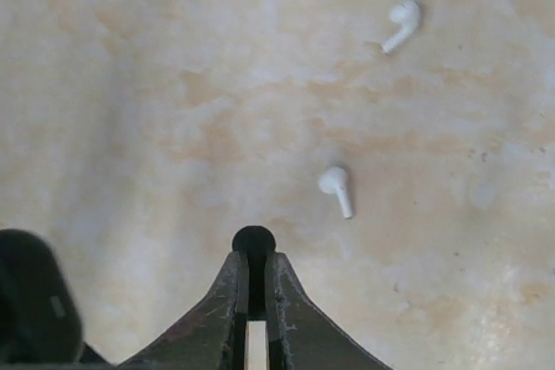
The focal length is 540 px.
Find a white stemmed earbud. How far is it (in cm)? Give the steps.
Location: (403, 14)
Edge pixels: (399, 46), (408, 0)
Size in pixels = √((408 − 399)² + (46 − 0)²) = 47 px
Real size ≈ 2.5 cm
Depth = focal length × real size ÷ size in pixels = 540 × 2.5 ÷ 47 = 28.7 cm
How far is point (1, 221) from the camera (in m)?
0.55
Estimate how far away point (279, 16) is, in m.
0.36
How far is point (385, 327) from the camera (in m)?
0.31
